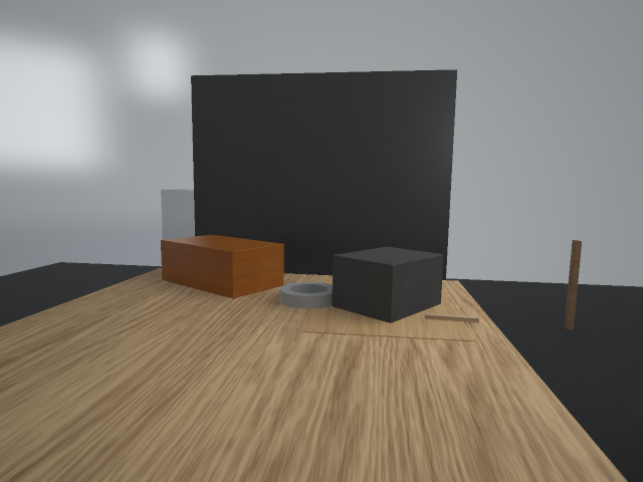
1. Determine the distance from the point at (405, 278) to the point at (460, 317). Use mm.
115 millimetres
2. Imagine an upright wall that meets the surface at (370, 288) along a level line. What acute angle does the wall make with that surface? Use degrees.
0 degrees
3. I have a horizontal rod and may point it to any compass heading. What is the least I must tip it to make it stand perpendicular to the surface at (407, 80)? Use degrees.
0 degrees
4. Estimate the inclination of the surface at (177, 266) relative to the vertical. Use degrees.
0 degrees
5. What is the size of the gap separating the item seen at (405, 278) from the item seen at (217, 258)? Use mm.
188 millimetres
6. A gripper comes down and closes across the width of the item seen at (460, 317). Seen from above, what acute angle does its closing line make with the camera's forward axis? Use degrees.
11 degrees
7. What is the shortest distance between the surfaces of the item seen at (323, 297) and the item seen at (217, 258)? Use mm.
69 millimetres
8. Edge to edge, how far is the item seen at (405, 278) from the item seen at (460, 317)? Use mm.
22 millimetres
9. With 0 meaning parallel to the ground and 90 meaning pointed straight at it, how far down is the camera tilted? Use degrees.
8 degrees
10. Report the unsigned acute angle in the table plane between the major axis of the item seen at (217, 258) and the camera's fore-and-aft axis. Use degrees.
52 degrees
